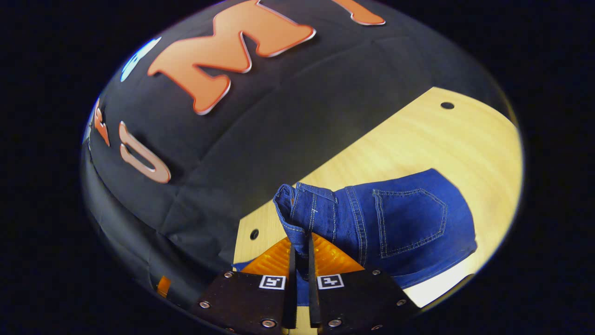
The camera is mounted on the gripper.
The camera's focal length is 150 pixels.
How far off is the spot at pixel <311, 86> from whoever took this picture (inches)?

12.1 in from the camera.

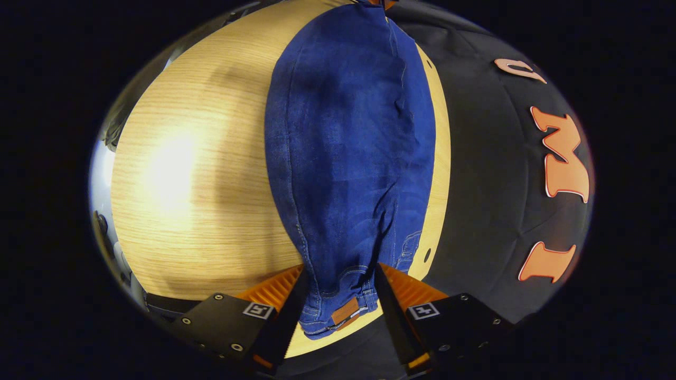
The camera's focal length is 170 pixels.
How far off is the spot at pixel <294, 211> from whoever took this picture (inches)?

4.6 in from the camera.

